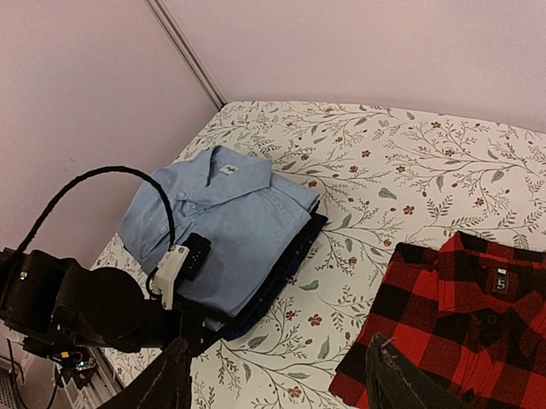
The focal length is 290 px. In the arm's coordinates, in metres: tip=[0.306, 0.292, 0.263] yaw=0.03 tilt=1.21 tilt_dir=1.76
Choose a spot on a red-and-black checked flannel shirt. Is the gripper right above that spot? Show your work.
Red-and-black checked flannel shirt: pixel (474, 336)
Spot straight below the gripper: (368, 388)
Gap right in the image ≈ 0.122 m
Gap up in the image ≈ 0.022 m
Image right, in the arm's axes = (cos(yaw), sin(yaw)) = (cos(0.03), sin(0.03)) = (1.000, 0.030)
Image up, in the arm's axes = (-sin(yaw), cos(yaw)) = (-0.030, 1.000)
Move = gap right × image right + gap up × image up = 0.122 × (1.000, 0.030) + 0.022 × (-0.030, 1.000) = (0.121, 0.026) m
Goal = tip + move = (0.306, 0.292) + (0.121, 0.026) = (0.427, 0.318) m
Length of the move = √(0.121² + 0.026²) = 0.124 m
Lined up (within 0.02 m)? 0.124 ≥ 0.02, so no
